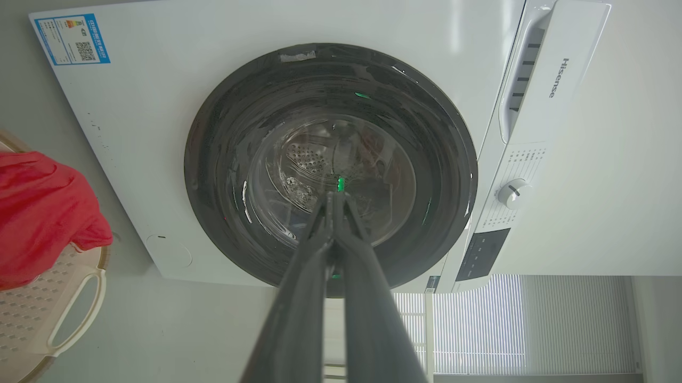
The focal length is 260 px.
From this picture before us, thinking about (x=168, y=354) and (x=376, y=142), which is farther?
(x=168, y=354)

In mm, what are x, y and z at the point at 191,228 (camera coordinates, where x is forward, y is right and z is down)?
(584, -336, 102)

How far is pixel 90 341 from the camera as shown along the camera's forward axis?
1.650 ft

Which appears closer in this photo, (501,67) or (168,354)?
(501,67)

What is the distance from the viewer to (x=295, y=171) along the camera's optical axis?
20.23 inches

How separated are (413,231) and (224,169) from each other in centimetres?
36.0

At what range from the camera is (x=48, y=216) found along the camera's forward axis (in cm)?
31.9

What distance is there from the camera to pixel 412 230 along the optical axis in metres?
0.496

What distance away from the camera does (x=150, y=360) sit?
669mm

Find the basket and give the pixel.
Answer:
(31, 313)

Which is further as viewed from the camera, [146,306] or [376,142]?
[146,306]

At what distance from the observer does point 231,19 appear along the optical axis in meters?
0.353

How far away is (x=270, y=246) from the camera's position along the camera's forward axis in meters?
0.542

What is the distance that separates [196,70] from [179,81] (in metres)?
0.037

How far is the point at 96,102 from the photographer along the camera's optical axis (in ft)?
1.447

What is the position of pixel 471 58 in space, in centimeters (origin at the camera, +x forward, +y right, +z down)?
(35.9, 18.3, -17.4)

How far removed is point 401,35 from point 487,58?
0.126m

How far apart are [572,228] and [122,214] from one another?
3.708 feet
